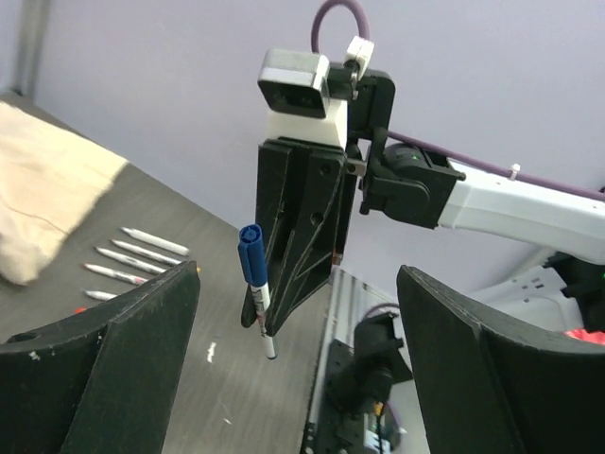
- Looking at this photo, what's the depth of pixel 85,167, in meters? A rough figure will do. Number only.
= 0.56
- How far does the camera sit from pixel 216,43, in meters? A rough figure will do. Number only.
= 0.63
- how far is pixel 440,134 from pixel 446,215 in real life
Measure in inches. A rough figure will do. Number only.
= 14
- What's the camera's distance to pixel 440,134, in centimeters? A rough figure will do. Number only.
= 64
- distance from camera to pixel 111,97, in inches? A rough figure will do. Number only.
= 28
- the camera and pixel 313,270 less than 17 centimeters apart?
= Nope
